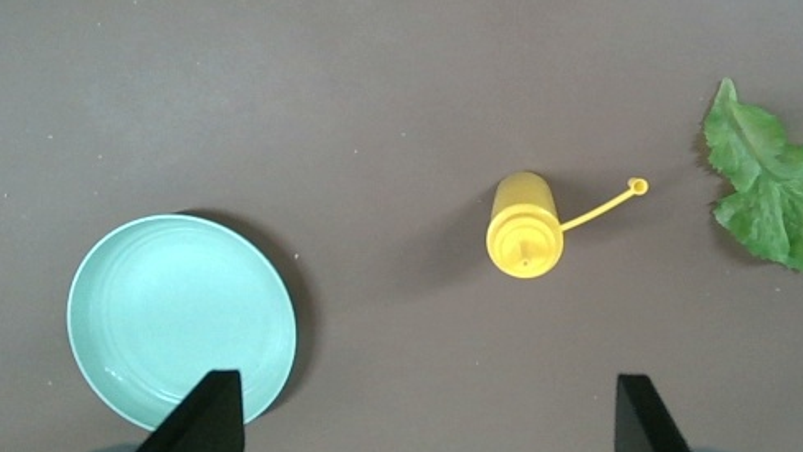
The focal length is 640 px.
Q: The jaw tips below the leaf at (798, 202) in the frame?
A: yes
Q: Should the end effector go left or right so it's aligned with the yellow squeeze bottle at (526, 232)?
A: right
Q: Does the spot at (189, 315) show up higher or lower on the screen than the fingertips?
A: higher
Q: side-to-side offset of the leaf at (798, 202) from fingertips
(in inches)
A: 10.8 to the right
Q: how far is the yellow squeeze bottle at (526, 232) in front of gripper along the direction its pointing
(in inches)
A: 8.5
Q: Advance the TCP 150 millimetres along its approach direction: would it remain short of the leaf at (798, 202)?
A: yes
